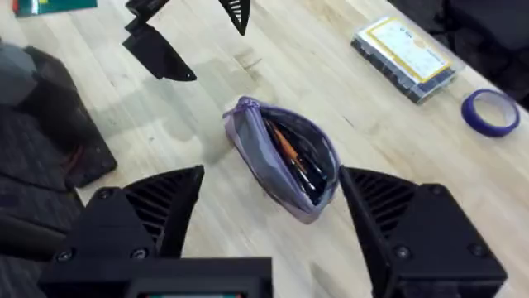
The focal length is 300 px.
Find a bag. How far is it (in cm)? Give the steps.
Position in the image: (263, 125)
Edges: (237, 105), (331, 198)
Apparent span = √((331 − 237)² + (198 − 105)²) = 132 px
True span ≈ 20.6 cm
Distance = focal length × true span / apparent span = 300 × 20.6 / 132 = 46.8 cm
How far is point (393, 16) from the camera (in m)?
0.652
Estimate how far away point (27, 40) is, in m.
0.605
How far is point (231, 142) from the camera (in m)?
0.533
